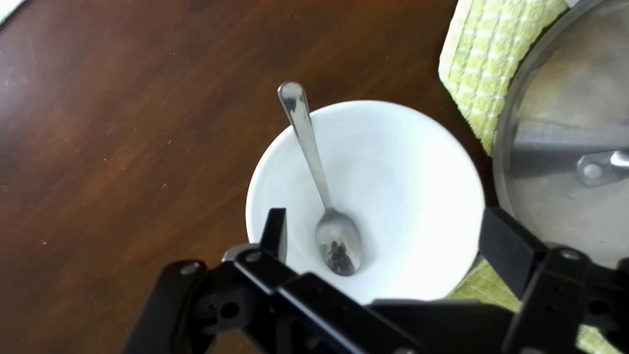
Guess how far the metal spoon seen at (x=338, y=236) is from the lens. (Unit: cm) Roughly 22.7 centimeters.
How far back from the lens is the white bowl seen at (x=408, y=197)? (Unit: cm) Roughly 21.6 centimeters.
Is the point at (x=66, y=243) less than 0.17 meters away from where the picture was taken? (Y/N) N.
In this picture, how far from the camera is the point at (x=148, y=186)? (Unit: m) Roughly 0.246 meters.
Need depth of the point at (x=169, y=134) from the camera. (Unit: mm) Roughly 236 millimeters.
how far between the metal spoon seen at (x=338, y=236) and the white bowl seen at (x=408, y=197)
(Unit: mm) Roughly 49 millimeters.
